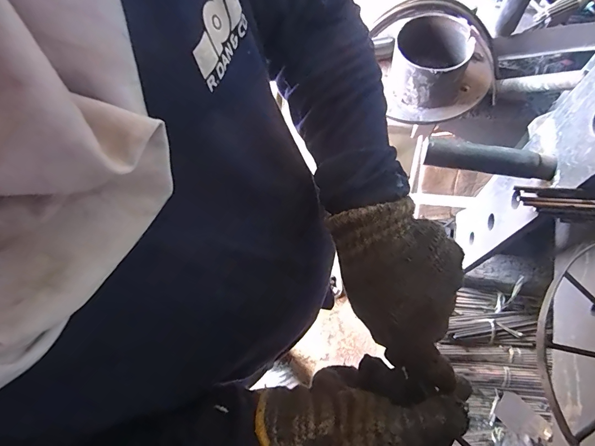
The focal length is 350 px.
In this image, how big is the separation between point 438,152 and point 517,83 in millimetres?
210

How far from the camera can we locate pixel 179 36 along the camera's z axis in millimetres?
179

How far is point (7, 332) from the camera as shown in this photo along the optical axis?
14.0 cm

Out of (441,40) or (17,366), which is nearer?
(17,366)

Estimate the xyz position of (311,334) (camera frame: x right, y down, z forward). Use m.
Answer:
(0.058, 0.393, 1.241)

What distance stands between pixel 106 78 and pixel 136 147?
0.028 m

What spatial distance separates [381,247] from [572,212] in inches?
9.38

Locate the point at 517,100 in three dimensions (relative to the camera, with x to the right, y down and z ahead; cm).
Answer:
(40.9, -22.7, 61.0)

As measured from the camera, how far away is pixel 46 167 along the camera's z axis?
12.6 cm

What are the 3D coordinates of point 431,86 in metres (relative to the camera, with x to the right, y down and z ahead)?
(0.198, -0.199, 0.497)

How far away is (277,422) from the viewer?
27.8cm

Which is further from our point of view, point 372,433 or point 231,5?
point 372,433

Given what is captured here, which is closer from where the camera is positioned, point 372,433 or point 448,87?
point 372,433

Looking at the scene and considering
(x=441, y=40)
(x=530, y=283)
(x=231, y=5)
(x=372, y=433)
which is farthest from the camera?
(x=530, y=283)

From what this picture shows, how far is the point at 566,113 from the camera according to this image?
0.383 meters

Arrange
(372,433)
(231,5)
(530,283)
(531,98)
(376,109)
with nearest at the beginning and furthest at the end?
(231,5), (372,433), (376,109), (531,98), (530,283)

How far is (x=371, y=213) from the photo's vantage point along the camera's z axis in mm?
272

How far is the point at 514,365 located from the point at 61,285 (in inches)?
35.70

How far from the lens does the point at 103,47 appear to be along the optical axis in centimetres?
14.1

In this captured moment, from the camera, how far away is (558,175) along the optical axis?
0.386m

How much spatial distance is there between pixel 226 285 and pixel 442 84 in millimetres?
446

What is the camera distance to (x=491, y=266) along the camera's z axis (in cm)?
81.6
